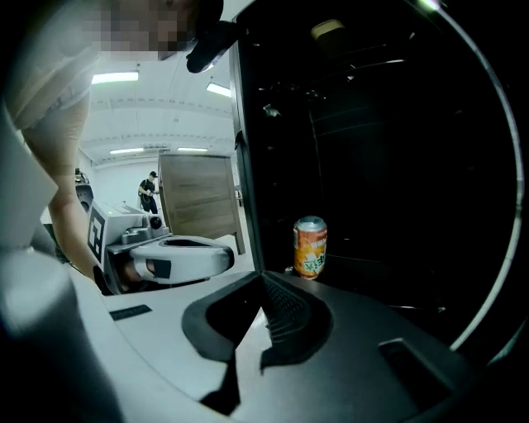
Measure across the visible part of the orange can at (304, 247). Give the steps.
Real size ≈ 5.9 cm
Edges: (293, 247), (326, 247)
Size in pixels = 326 - 293 = 33 px
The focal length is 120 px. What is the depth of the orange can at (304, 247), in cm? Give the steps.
Distance = focal length · real size / size in pixels = 120 · 5.9 / 33 = 21.5 cm
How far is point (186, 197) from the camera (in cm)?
69.1
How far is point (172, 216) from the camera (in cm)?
62.3
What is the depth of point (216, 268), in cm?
10.0
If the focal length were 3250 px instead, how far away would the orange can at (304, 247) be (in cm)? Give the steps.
Distance = focal length · real size / size in pixels = 3250 · 5.9 / 33 = 581.1 cm
